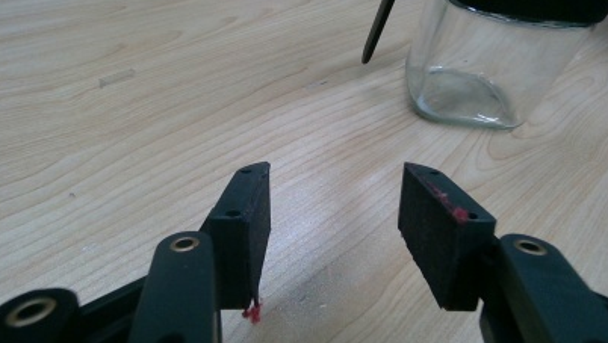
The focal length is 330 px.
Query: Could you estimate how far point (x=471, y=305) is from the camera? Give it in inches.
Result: Point (x=471, y=305) sits about 2.9 in away.
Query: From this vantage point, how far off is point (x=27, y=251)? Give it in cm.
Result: Estimated at 12.6 cm.
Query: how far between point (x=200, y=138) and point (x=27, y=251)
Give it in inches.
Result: Around 3.4 in, point to point.
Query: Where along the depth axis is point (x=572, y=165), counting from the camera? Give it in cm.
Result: Approximately 18.5 cm.
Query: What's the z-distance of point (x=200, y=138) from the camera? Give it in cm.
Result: The depth is 17.5 cm.
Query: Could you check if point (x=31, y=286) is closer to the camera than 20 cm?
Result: yes
